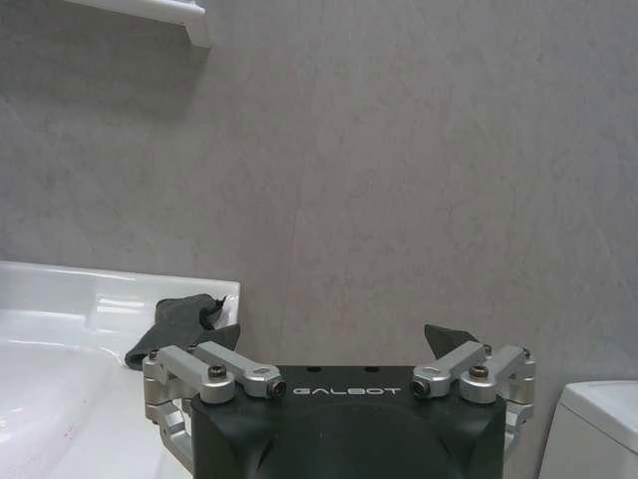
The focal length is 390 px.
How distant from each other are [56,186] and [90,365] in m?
0.278

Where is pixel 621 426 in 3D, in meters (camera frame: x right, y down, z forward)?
(0.528, 0.315, 0.660)

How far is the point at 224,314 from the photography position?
581mm

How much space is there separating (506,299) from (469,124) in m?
0.338

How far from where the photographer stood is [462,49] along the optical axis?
2.133ft

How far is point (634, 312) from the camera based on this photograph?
30.96 inches

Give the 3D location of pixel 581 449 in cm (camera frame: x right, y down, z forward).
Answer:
(50.4, 38.8, 72.2)

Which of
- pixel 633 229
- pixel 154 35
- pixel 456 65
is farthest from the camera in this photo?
pixel 633 229

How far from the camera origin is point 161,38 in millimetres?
576

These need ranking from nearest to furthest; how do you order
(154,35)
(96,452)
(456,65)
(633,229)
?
(96,452) → (154,35) → (456,65) → (633,229)

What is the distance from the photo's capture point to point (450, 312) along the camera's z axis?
73.0 cm

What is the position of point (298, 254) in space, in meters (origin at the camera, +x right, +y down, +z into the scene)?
(-0.024, 0.022, 0.670)

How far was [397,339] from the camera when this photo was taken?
0.725 metres

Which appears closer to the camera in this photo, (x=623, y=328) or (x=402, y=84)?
(x=402, y=84)

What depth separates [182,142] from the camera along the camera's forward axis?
0.606m

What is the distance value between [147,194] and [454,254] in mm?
536

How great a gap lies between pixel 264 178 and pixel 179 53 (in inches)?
8.80

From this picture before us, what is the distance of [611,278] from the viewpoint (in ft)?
2.512

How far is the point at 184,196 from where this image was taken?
0.620 m

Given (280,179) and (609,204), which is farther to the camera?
(609,204)

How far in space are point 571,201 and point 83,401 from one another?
0.846 meters

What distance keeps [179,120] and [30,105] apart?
20.8 centimetres
